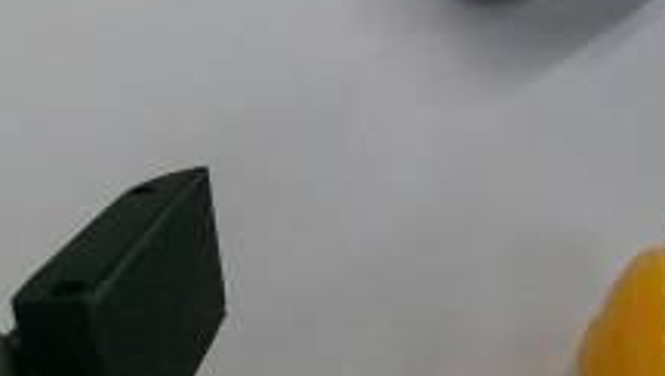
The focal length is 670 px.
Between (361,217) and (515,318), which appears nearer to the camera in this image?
(515,318)

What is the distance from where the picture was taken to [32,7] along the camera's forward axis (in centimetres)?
30.5

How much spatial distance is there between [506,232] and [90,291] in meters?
0.18

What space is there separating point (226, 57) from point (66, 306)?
0.22 metres

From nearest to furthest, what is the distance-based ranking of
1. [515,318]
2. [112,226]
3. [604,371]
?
[112,226] → [604,371] → [515,318]

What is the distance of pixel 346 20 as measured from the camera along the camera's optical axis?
0.29 meters

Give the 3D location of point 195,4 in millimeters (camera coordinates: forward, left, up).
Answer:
(299, 57, 78)

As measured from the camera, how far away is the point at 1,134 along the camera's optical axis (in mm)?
268

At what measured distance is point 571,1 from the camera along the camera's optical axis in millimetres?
283

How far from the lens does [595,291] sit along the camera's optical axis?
0.21m

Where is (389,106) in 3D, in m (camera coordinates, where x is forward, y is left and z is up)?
(0.262, -0.023, 0.031)

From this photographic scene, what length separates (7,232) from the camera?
24.4cm

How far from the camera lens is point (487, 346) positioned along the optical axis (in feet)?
0.68

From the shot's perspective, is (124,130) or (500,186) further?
(124,130)

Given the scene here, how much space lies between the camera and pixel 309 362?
210mm

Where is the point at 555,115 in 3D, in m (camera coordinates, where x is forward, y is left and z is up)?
(0.252, -0.086, 0.028)

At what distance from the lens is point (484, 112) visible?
0.841 feet

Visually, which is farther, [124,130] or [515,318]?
[124,130]

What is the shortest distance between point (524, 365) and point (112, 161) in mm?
164

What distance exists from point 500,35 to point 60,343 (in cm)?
23.9

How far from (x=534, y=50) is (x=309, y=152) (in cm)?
10.2

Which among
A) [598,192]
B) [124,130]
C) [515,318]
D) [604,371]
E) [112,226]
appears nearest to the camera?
[112,226]

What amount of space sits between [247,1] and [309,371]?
166 millimetres
